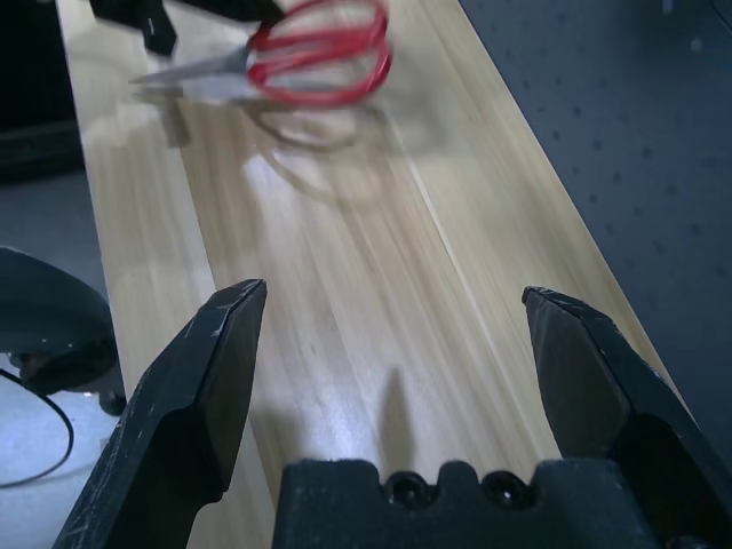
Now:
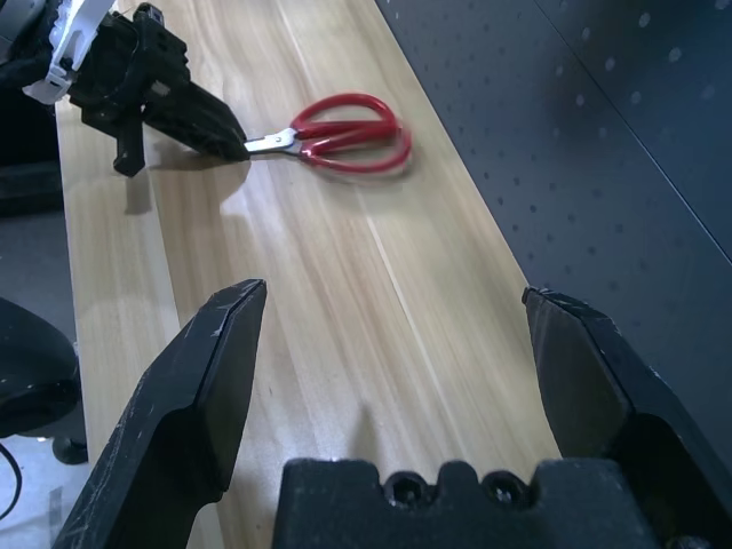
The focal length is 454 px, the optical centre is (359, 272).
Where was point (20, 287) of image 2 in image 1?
[53, 247]
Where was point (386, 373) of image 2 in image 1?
[434, 328]
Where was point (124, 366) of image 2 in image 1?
[159, 327]
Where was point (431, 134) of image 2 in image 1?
[475, 64]
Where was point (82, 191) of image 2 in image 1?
[102, 141]
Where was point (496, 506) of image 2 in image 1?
on the gripper
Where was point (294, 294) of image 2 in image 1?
[333, 246]
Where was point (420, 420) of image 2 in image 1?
[473, 378]
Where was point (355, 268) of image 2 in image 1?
[397, 216]
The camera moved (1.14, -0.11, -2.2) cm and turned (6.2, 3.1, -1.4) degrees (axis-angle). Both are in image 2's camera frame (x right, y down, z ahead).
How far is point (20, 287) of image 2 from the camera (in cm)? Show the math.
Match in image 1: (53, 247)
Lens distortion: small
Corrected for the turn = (53, 247) rotated by (-6.2, -3.1, 1.4) degrees = (16, 288)
Disparity in x = 16 - 20 = -4 px, too small to triangulate
Estimated depth ≈ 81.6 cm
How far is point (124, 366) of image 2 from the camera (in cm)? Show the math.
Match in image 1: (159, 327)
Lens distortion: small
Corrected for the turn = (159, 327) rotated by (-6.2, -3.1, 1.4) degrees = (123, 374)
Disparity in y = 374 - 366 = 8 px, too small to triangulate
Estimated depth ≈ 24.4 cm
